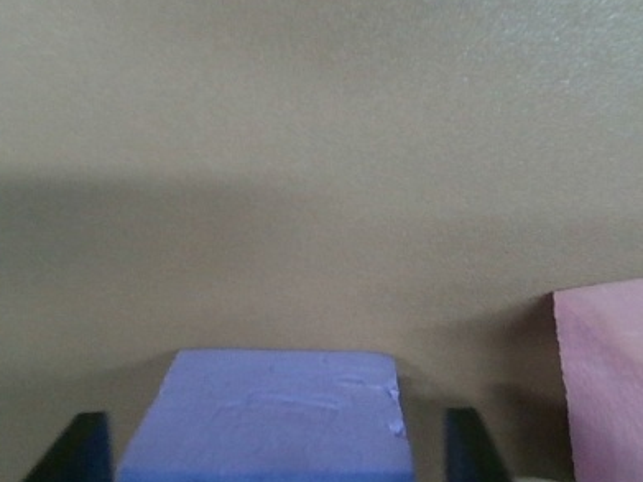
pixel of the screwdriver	no screwdriver visible
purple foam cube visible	yes
